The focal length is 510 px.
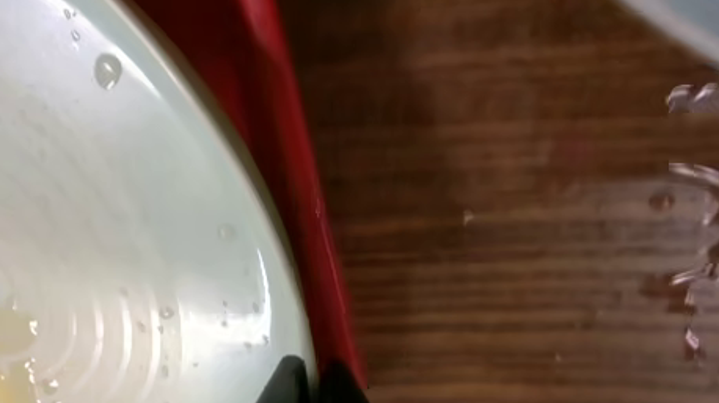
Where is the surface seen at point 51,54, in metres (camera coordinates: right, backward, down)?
(-0.059, -0.092, -0.028)

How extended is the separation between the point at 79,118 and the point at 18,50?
1.7 cm

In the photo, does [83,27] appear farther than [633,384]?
No

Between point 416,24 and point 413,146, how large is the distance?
2.1 cm

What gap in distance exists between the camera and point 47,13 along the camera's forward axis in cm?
8.8

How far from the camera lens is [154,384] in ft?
0.386

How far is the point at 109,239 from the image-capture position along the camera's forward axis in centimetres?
10.7

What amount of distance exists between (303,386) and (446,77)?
0.057 m

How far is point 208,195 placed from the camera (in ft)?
0.328

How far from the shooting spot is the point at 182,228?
10.3cm

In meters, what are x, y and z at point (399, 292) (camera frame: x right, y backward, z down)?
(0.008, -0.110, 0.019)

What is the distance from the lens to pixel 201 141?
9.5cm

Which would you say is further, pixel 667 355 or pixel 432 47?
pixel 667 355

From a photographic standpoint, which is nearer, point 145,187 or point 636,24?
point 636,24

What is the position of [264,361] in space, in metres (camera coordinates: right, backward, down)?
(-0.021, -0.109, 0.034)

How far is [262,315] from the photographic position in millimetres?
107

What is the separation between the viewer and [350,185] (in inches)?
3.91

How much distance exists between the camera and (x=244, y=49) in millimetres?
90

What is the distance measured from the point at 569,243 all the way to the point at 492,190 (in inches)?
0.70

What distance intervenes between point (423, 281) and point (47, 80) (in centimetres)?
8.6
